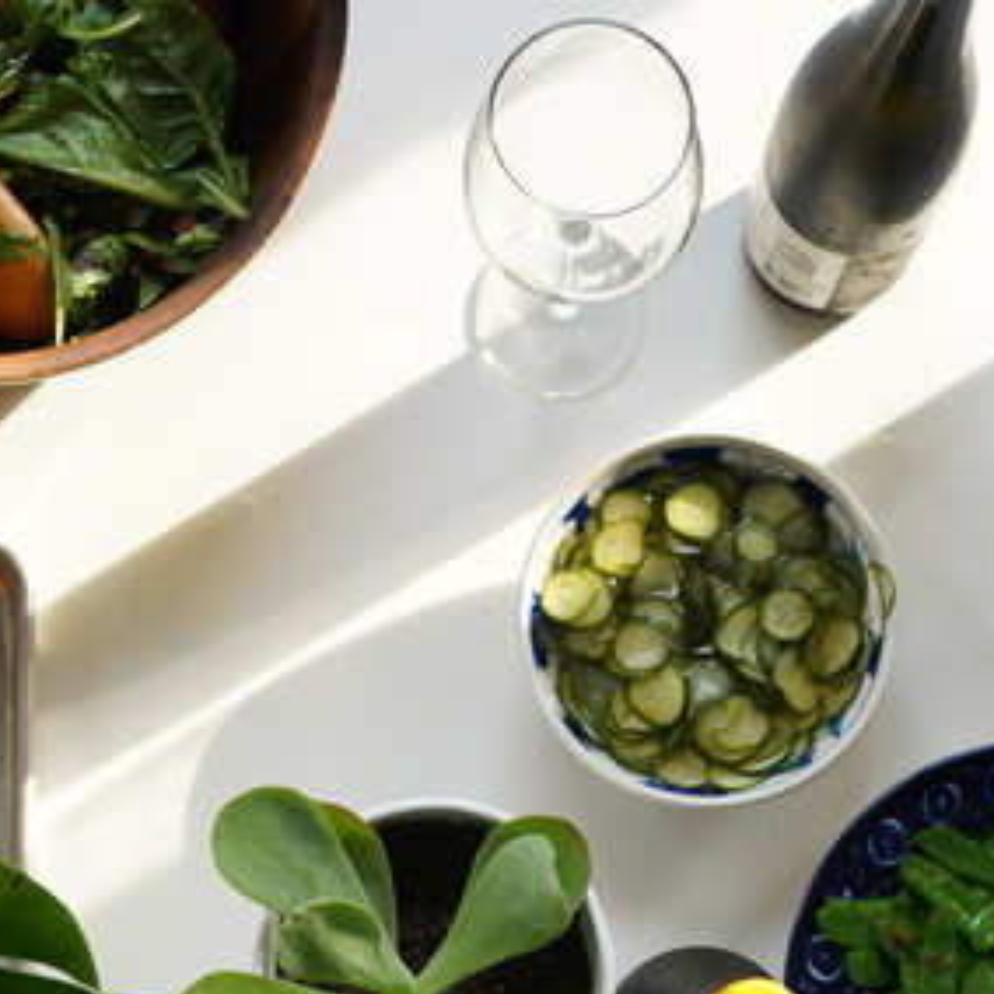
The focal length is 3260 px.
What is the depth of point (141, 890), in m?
1.334
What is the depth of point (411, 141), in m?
1.351
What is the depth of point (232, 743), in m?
1.340
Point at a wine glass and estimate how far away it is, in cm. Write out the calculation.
Location: (579, 201)
Opposite edges: (544, 393), (610, 22)
Size in pixels = √((610 - 544)² + (393 - 22)²) = 377 px
Real size ≈ 14.6 cm
Distance from the camera = focal length · real size / size in pixels = 3260 · 14.6 / 377 = 126.2 cm
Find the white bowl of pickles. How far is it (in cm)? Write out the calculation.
Location: (708, 621)
Opposite edges: (530, 663), (890, 579)
Size in pixels = √((890 - 530)² + (663 - 579)²) = 370 px
Real size ≈ 14.6 cm
Distance from the camera = focal length · real size / size in pixels = 3260 · 14.6 / 370 = 128.6 cm
